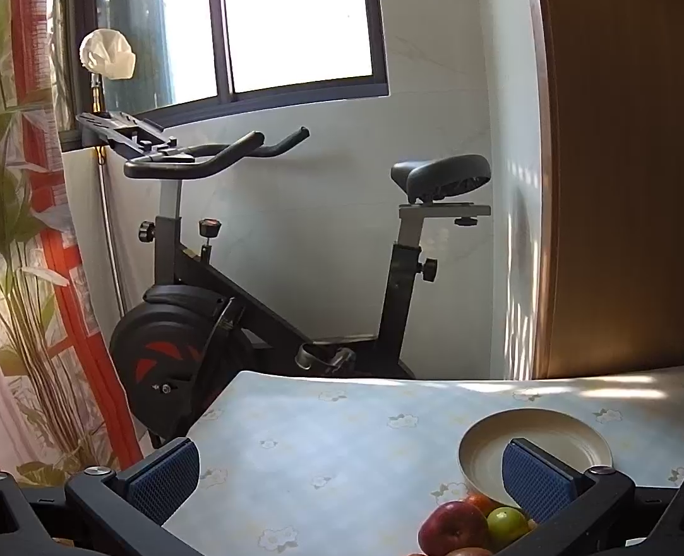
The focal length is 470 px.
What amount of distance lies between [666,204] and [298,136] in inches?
34.25

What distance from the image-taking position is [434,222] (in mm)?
1312

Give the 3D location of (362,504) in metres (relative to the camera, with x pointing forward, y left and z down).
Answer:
(0.502, -0.023, 0.260)

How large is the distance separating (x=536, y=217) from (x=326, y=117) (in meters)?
0.683

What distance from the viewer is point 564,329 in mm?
721

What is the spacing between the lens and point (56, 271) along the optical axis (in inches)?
31.06

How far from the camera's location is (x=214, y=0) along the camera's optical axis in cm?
128.1

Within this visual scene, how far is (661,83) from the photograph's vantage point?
0.561 metres

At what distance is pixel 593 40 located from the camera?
1.845 ft

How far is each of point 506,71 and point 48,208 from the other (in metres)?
0.971

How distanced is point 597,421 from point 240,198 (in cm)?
111.5

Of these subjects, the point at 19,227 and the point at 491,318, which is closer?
the point at 19,227

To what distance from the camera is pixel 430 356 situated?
4.730 feet

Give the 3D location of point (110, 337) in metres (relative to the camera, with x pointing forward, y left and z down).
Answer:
(1.230, 0.661, 0.156)

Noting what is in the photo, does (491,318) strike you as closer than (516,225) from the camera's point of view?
No

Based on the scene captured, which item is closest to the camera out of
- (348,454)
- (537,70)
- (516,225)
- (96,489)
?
(96,489)

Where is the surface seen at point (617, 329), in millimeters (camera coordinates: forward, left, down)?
(705, -469, 77)

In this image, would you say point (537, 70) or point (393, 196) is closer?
point (537, 70)

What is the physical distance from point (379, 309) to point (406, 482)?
900 mm

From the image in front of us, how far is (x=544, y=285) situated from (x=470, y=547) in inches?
18.73

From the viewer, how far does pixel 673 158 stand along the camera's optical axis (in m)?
0.597

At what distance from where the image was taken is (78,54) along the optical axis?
1314mm

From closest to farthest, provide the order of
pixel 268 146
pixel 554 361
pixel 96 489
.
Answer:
1. pixel 96 489
2. pixel 554 361
3. pixel 268 146
